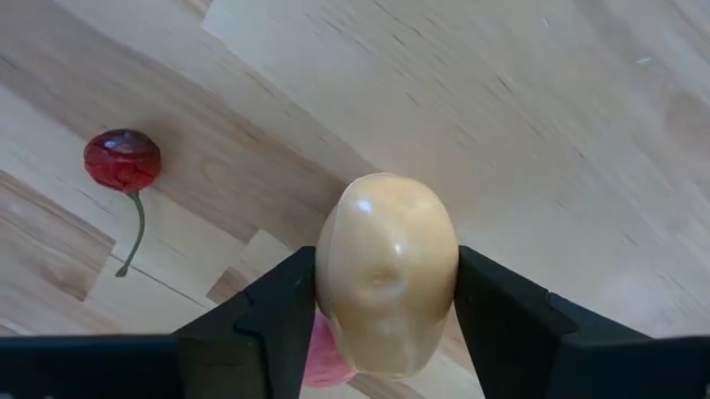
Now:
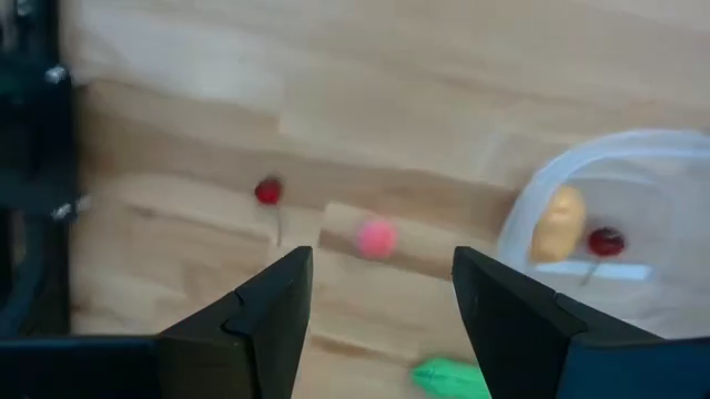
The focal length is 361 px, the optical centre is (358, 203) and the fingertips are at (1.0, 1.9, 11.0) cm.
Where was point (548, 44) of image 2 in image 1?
out of view
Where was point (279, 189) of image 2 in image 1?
[149, 165]
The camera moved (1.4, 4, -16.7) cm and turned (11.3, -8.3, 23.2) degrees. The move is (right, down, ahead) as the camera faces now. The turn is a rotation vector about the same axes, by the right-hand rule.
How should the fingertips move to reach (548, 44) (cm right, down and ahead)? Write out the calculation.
Match in image 1: out of view, so can't triangulate
Depth ≈ 24.2 cm
Right of the camera ≈ 13.0 cm
Down from the camera ≈ -10.8 cm
From the fingertips = (right, down, depth) - fingertips = (13.0, -10.8, 24.2) - (1.0, 1.9, 11.0) = (12.0, -12.7, 13.2) cm
Between the fingers? no
